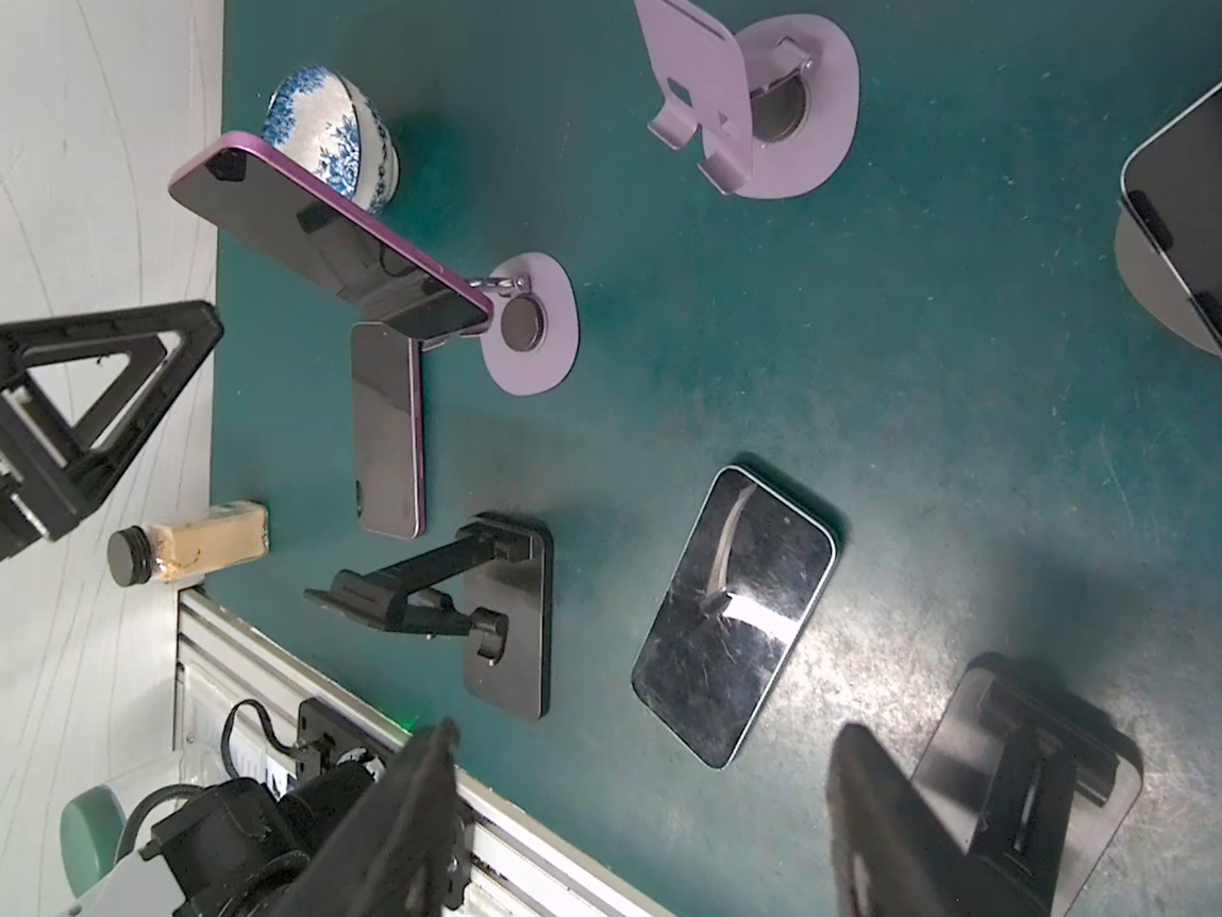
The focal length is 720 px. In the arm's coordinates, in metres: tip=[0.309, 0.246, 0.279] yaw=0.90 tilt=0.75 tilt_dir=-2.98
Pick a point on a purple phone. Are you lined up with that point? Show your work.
Purple phone: pixel (246, 187)
Going straight down, the gripper lands at: (980, 499)
Gap right in the image ~ -0.262 m
Gap up in the image ~ 0.124 m
Image right, in the arm's axes = (cos(yaw), sin(yaw)) = (cos(0.90), sin(0.90)) = (0.622, 0.783)
Image up, in the arm's axes = (-sin(yaw), cos(yaw)) = (-0.783, 0.622)
Move = gap right * image right + gap up * image up = -0.262 * (0.622, 0.783) + 0.124 * (-0.783, 0.622) = (-0.260, -0.128) m
Target = tip + move = (0.309, 0.246) + (-0.260, -0.128) = (0.049, 0.118) m
Length of the move = sqrt((-0.260)**2 + (-0.128)**2) = 0.290 m
Lined up (within 0.02 m)? 0.290 >= 0.02, so no
